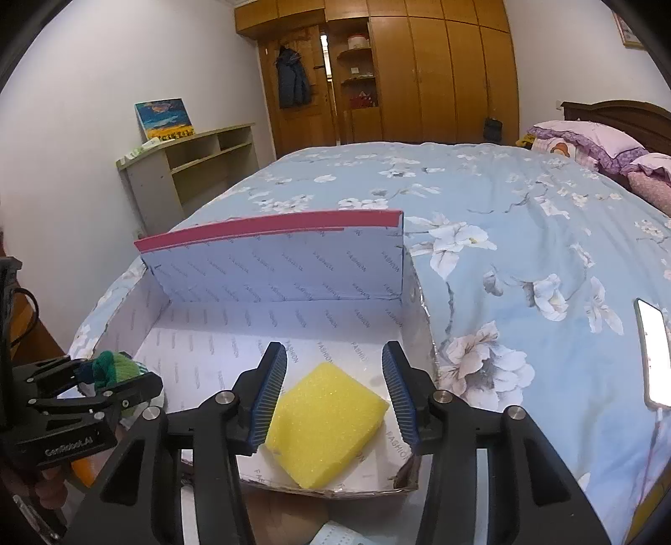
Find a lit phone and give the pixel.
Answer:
(654,356)

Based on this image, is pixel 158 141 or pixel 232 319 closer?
pixel 232 319

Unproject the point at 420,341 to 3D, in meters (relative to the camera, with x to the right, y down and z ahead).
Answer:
(0.052, 0.037, 0.152)

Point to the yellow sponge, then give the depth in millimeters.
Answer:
(325, 424), 131 millimeters

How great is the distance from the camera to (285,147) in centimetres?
309.9

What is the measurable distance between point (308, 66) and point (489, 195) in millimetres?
3133

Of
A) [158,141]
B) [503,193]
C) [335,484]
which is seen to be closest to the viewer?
[335,484]

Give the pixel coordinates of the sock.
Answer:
(118, 367)

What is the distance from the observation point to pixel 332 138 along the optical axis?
2884 millimetres

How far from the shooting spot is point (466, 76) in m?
1.812

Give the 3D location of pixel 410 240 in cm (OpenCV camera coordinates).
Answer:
(8.9, -4.9, 29.6)

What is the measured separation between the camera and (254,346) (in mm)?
208

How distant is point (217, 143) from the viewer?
1.427 m

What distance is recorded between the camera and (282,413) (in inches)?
5.54

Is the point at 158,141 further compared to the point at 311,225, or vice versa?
the point at 158,141

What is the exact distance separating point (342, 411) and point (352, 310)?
0.101m

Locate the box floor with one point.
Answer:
[235,361]

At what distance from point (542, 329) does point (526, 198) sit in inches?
15.14

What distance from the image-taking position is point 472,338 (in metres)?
0.173

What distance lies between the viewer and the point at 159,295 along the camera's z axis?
25.8 centimetres

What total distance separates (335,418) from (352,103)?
3314mm
